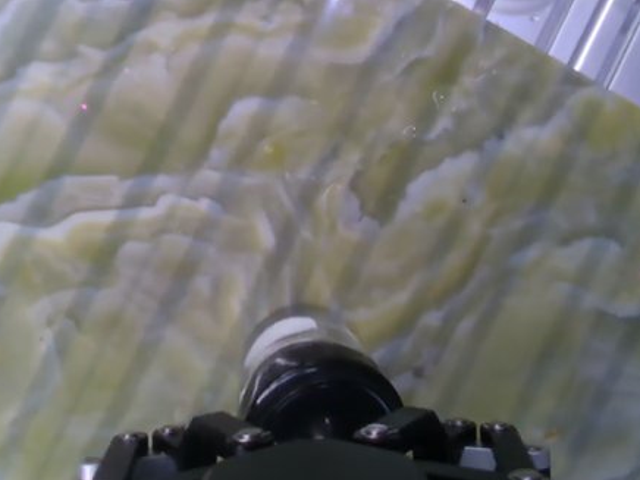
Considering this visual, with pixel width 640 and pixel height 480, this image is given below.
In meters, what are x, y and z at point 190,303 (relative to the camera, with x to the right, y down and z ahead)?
(-0.069, 0.033, 0.352)

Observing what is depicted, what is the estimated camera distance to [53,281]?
0.345 metres

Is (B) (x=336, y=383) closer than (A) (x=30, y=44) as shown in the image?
Yes

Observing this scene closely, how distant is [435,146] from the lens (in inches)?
14.26

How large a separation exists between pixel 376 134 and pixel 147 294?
14.9 cm

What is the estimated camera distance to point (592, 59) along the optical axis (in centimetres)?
37.1

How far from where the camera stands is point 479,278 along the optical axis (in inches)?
14.50

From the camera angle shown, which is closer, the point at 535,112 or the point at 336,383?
the point at 336,383

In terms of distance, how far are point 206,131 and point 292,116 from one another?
0.046 meters

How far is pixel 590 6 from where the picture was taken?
37.0 centimetres

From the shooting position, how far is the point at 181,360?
13.92 inches

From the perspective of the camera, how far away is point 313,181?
356mm

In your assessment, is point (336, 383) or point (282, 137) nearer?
point (336, 383)

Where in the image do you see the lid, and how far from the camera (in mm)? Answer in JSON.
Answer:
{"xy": [319, 391], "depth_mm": 214}

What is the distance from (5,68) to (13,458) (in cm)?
20.0

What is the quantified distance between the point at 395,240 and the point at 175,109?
0.447ft

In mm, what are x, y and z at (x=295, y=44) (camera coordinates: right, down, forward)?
(-13, -104, 352)

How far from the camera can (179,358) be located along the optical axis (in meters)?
0.353
